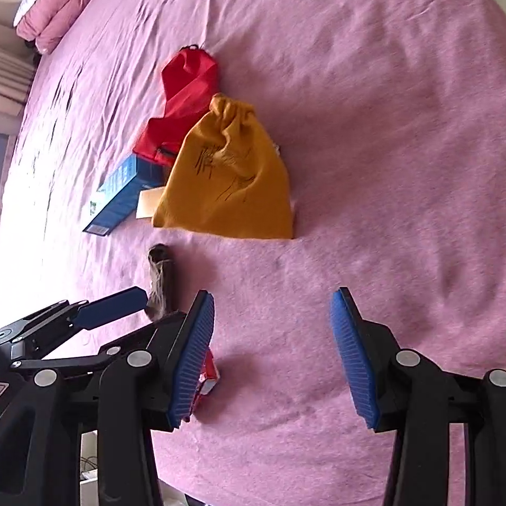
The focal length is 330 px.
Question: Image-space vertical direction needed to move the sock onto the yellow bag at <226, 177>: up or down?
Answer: Up.

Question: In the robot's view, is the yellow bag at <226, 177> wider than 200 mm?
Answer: No.

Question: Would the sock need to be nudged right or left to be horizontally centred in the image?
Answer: Right.

